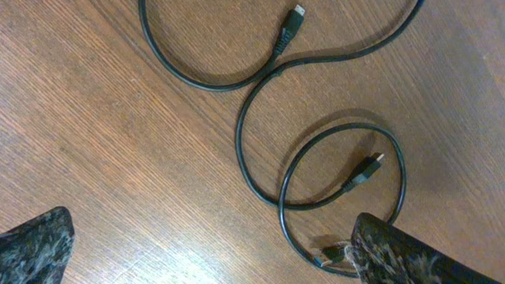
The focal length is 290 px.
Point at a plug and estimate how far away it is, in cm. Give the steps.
Position in the image: (370, 164)
Opposite edges: (345, 189), (381, 153)
Span in pixels = sqrt((381 - 345)^2 + (189 - 153)^2) = 51 px
Real span: about 5.5 cm
Depth = focal length * real span / span in pixels = 290 * 5.5 / 51 = 31.3 cm
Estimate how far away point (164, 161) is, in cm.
25.4
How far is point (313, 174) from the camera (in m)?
0.29
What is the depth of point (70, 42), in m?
0.22
